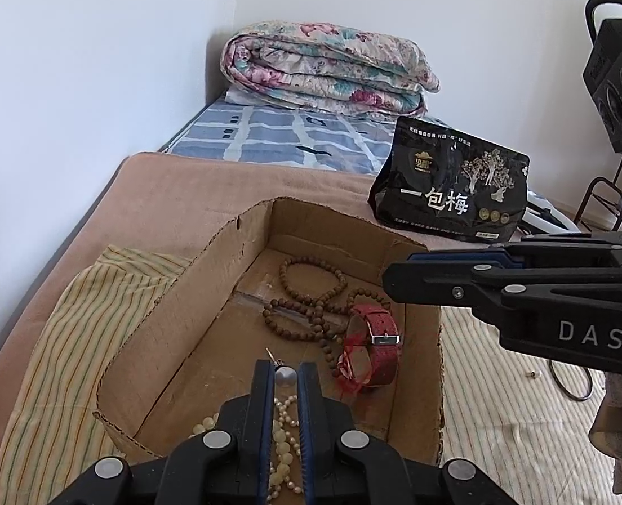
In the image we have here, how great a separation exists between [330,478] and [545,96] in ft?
7.31

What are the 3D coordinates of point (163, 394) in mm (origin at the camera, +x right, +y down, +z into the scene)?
(-98, 94, 203)

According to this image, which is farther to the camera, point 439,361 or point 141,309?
point 141,309

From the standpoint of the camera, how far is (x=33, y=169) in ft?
0.85

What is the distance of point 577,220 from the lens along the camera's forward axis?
5.759 feet

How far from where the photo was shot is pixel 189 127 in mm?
815

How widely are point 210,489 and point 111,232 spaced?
36.6 cm

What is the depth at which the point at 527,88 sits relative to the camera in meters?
1.51

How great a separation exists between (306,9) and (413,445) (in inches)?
64.80

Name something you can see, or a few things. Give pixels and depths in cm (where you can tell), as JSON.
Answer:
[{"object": "cardboard box", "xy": [419, 351], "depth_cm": 24.3}, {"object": "small silver earring", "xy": [285, 376]}]

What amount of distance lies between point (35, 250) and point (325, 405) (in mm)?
348

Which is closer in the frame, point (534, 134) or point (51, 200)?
point (51, 200)

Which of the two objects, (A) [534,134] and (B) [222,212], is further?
(A) [534,134]

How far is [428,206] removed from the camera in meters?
0.46

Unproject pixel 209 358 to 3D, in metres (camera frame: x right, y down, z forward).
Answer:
(-0.074, 0.077, 0.239)

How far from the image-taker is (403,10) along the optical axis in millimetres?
1303

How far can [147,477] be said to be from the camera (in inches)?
2.40

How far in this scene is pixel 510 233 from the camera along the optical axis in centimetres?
49.0
